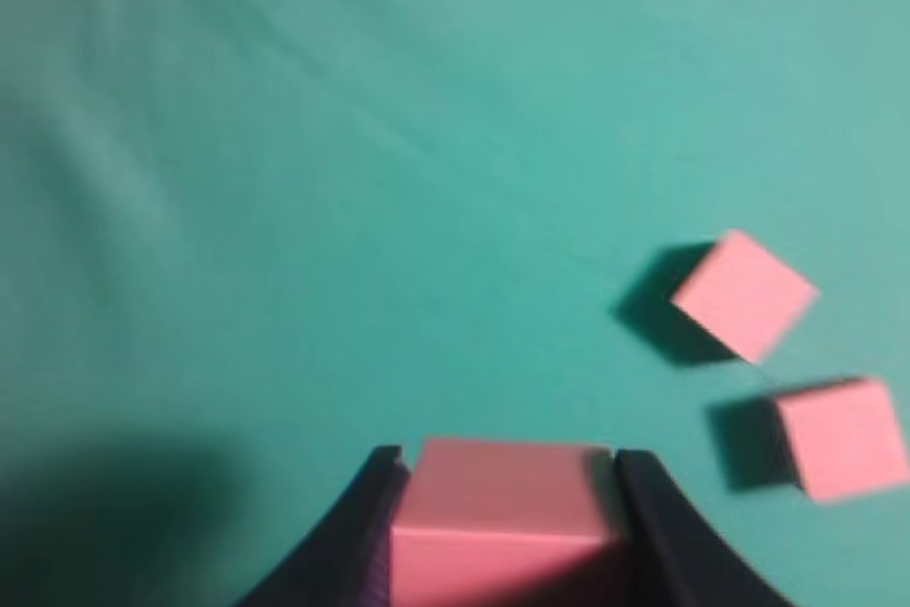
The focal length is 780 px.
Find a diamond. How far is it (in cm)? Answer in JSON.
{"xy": [746, 294], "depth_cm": 23.7}
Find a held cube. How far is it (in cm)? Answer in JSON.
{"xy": [503, 535], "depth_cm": 9.2}
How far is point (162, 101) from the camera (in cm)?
30.4
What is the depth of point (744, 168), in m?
0.266
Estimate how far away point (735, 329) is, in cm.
23.7
